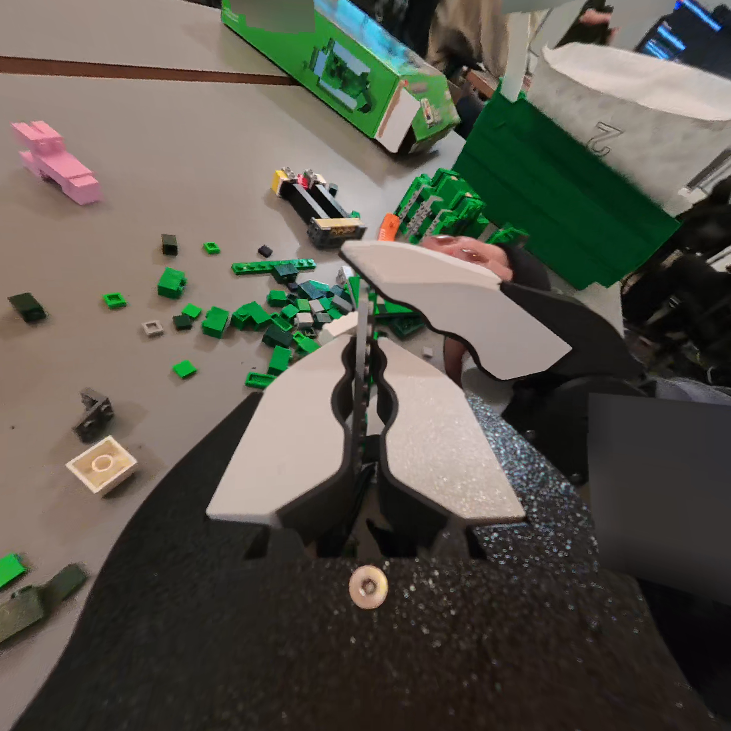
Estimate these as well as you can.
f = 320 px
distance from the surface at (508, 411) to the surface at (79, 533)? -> About 181 mm.
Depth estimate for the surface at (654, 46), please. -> About 3789 mm.
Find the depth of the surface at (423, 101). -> About 442 mm.
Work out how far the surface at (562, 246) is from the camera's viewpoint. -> About 459 mm.
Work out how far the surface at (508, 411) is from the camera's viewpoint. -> About 151 mm.
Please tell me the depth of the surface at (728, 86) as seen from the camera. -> About 271 mm.
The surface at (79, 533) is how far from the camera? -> About 120 mm.
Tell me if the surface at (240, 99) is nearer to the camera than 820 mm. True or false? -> True.
